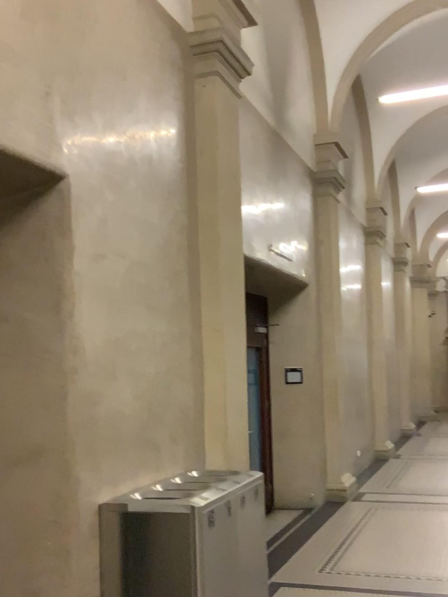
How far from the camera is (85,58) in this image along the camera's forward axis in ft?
13.6

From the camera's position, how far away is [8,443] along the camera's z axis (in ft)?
12.3

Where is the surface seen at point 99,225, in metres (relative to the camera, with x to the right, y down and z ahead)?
(-0.70, -0.41, 4.16)

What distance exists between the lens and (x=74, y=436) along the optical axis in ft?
12.6

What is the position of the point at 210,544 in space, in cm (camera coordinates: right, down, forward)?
(-8, 131, 388)

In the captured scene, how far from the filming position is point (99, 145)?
4233mm

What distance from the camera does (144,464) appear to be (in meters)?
4.53

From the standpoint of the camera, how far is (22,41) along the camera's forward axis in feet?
11.7

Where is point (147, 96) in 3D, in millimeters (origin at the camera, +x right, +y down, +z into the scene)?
(-503, -1323, 4915)

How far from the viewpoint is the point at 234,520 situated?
435 cm

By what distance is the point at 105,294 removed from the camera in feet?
13.7

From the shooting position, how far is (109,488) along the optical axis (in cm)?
412
